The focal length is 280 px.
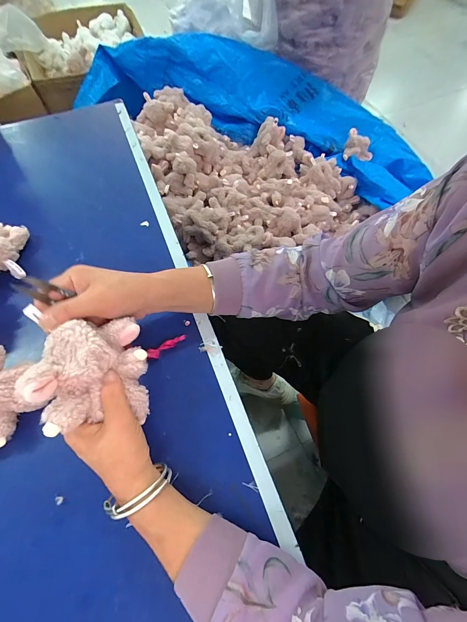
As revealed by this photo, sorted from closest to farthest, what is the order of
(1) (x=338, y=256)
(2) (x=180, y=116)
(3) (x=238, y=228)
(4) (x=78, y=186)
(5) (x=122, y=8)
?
(1) (x=338, y=256) → (4) (x=78, y=186) → (3) (x=238, y=228) → (2) (x=180, y=116) → (5) (x=122, y=8)

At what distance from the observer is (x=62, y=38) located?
1.343m

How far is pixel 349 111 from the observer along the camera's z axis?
3.648 feet

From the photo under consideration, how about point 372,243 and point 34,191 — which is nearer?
point 372,243

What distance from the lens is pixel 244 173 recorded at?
106.3 cm

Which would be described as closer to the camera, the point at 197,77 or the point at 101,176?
the point at 101,176

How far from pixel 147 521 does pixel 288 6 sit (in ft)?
4.705

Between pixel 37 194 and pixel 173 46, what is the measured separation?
87.0 centimetres

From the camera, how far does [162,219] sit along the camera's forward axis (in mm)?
475

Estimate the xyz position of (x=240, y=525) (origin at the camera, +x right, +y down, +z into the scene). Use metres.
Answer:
(0.007, 0.229, 0.278)

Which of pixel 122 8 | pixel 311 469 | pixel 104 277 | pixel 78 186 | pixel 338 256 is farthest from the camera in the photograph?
pixel 122 8

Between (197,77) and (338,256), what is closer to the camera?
(338,256)

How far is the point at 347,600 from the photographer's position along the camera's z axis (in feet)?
0.718

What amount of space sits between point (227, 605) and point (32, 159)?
77.1 cm

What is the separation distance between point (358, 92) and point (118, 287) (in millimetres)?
1499

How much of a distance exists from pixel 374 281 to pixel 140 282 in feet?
0.871

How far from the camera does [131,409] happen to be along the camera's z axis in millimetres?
278

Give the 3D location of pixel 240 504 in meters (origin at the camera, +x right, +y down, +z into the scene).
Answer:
(0.007, 0.216, 0.291)

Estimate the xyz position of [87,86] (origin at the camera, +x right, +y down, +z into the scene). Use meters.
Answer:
(-0.539, -0.816, 1.049)

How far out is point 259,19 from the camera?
118.4 cm

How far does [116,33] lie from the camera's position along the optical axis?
4.277 ft

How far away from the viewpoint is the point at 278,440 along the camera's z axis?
0.800 m

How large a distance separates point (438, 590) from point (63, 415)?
504mm
